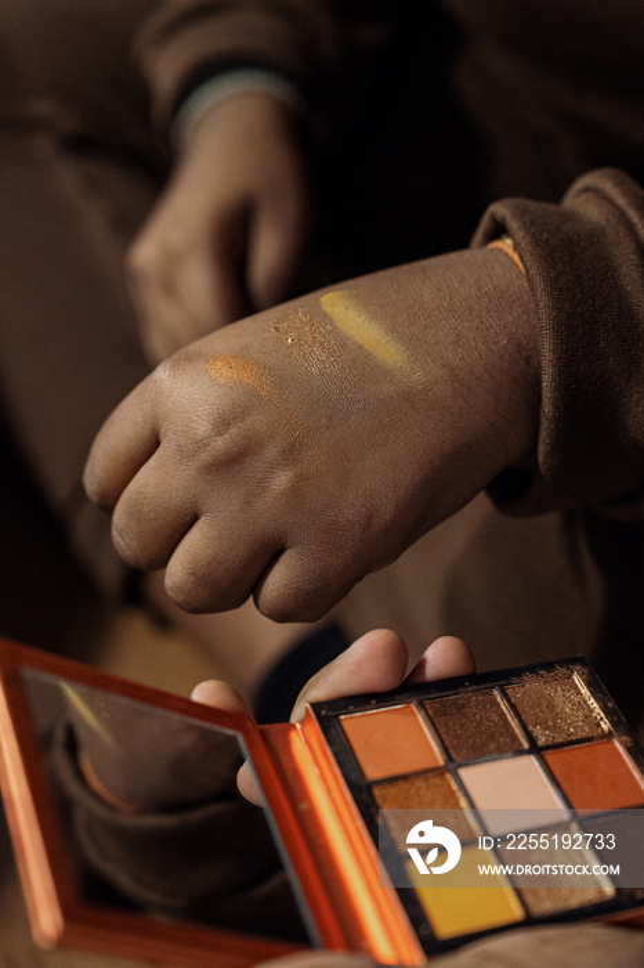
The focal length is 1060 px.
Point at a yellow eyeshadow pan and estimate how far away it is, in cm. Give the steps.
Pixel: (467, 900)
Endpoints: (416, 894), (521, 907)
Span in the image = sqrt((521 - 416)^2 + (907 - 894)^2) = 106 px
True span: about 2.1 cm
Depth = focal length * true span / span in the image = 1060 * 2.1 / 106 = 21.0 cm
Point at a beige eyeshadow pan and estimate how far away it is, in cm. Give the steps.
Pixel: (512, 793)
Endpoints: (459, 775), (567, 811)
Span in the image = sqrt((567 - 459)^2 + (811 - 775)^2) = 114 px
True span: about 2.5 cm
Depth = focal length * true span / span in the image = 1060 * 2.5 / 114 = 23.2 cm
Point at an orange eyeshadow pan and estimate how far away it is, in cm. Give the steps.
Pixel: (390, 741)
Endpoints: (343, 729), (440, 755)
Span in the image = sqrt((440 - 343)^2 + (755 - 729)^2) = 100 px
True span: about 2.2 cm
Depth = focal length * true span / span in the image = 1060 * 2.2 / 100 = 23.3 cm
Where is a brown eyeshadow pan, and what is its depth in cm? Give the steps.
Pixel: (557, 708)
Endpoints: (506, 686), (608, 730)
Span in the image = sqrt((608 - 506)^2 + (730 - 686)^2) = 111 px
True span: about 2.6 cm
Depth = focal length * true span / span in the image = 1060 * 2.6 / 111 = 24.8 cm
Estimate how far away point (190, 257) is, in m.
0.356
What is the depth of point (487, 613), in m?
0.297
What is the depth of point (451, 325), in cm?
26.8
